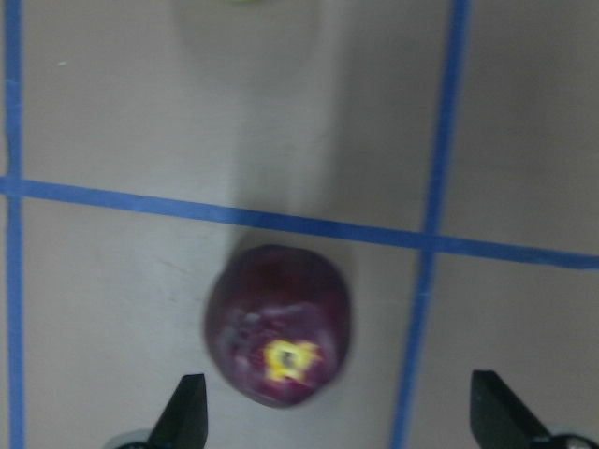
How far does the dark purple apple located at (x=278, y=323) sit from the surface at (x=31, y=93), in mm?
I'd say 186 mm.

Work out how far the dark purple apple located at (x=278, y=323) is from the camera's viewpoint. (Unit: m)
Around 0.189 m.

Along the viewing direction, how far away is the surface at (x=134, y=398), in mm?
The surface at (x=134, y=398) sits about 273 mm away.

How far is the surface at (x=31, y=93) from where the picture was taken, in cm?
Approximately 23.7 cm.

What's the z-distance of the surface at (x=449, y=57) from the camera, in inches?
9.3 in from the camera.

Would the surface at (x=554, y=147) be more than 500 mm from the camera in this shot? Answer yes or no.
no

